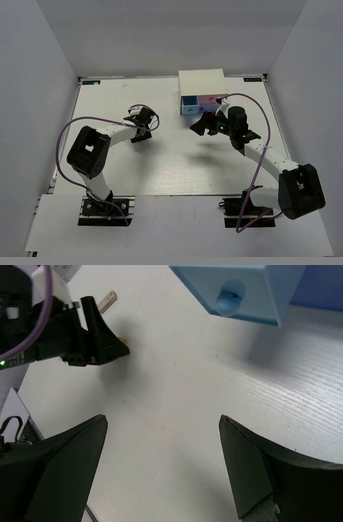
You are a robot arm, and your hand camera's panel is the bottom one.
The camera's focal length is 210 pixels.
Input: How far should I advance the hand so its fingertips are level with the small blue drawer at (236, 289) in mm?
Output: 75
Input: Compared with the jaws, is the small blue drawer at (236, 289) on the left or the right?
Output: right
